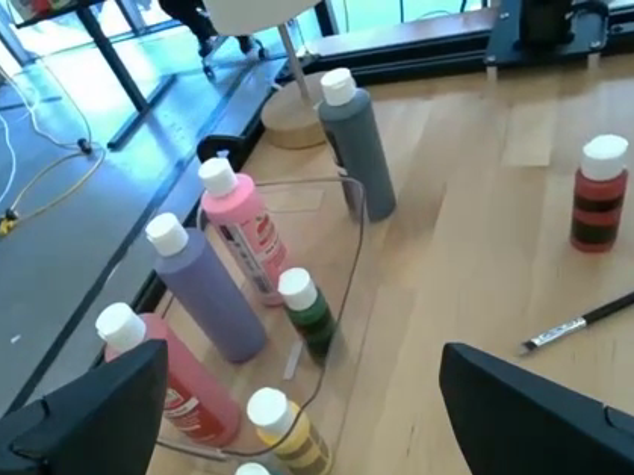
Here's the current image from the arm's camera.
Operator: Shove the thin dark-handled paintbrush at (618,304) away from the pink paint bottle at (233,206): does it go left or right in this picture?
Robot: right
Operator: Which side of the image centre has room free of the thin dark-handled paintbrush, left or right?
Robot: left
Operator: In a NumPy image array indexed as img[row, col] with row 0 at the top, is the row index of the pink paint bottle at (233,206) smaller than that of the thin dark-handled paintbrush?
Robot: yes
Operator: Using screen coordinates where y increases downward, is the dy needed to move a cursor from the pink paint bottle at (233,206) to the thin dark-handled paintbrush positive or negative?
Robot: positive
